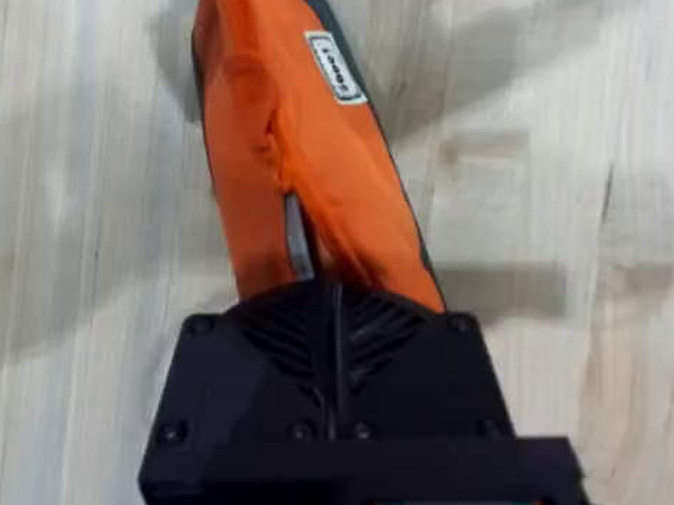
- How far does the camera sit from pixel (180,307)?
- 29.6 centimetres.
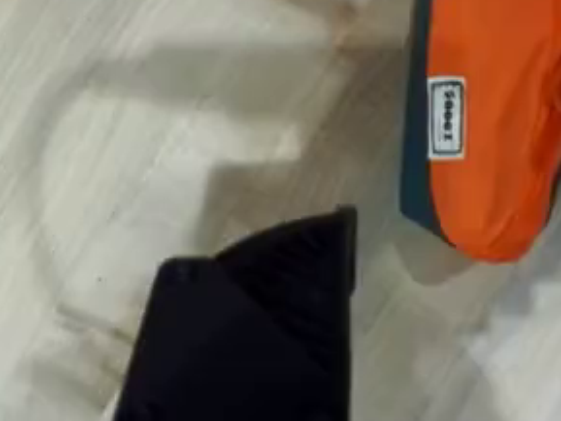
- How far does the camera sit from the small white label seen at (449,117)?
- 31.0 centimetres.
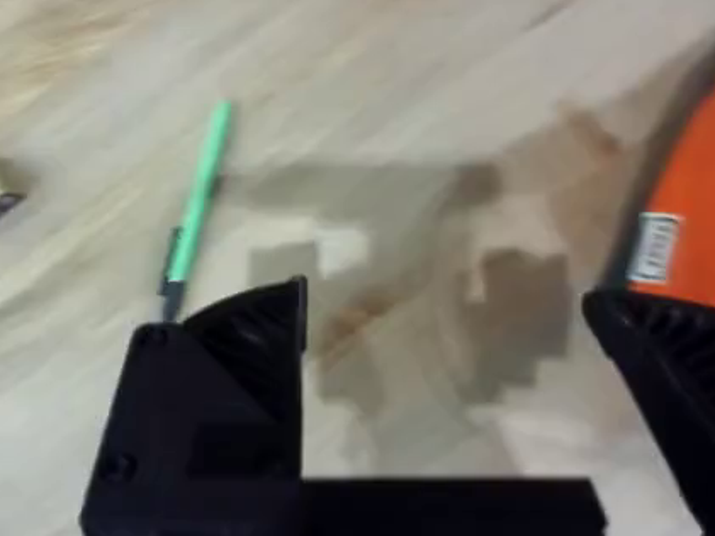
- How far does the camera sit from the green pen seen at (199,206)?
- 36.3 centimetres.
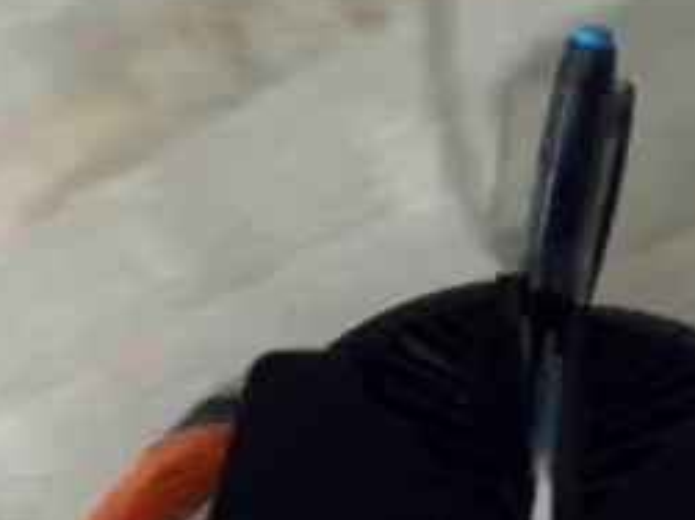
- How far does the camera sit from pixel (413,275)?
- 29.6 centimetres.
